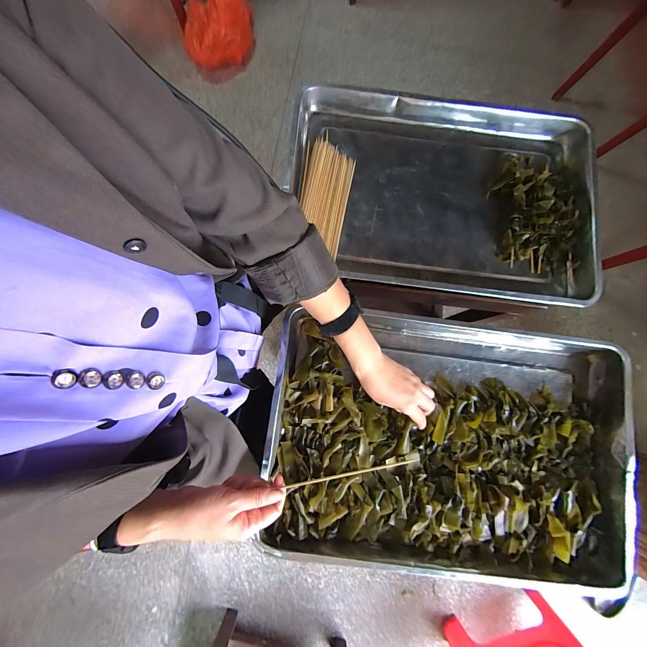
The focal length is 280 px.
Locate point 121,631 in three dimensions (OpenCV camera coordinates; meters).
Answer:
(-0.623, 0.949, 0.849)

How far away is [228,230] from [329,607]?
3.890ft

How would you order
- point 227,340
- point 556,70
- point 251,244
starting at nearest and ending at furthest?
point 251,244, point 227,340, point 556,70

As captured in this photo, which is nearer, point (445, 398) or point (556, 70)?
point (445, 398)

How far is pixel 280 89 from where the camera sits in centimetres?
120.0

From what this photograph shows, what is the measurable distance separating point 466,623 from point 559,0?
232.1 centimetres

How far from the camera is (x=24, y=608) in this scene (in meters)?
0.84

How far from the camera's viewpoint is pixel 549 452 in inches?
18.80

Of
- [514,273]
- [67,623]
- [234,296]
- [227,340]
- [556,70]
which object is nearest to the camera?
[227,340]

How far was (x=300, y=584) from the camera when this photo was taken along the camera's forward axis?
0.89m

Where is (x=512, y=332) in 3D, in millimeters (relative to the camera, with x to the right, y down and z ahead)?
(324, 16, 471)

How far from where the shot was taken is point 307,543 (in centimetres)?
42.1

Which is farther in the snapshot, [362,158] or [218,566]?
[218,566]

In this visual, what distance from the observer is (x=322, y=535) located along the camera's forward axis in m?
0.42

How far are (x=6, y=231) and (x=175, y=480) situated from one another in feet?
1.06

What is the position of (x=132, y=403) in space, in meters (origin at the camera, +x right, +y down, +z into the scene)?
(-0.135, 0.057, 0.195)

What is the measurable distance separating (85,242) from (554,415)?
0.66m

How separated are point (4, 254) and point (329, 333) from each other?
11.31 inches

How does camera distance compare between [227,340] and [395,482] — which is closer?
[227,340]

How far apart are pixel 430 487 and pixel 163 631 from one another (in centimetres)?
104.4

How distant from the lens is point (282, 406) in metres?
0.46

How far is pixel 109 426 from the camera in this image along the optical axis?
20.1cm

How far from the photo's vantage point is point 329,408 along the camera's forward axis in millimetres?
462
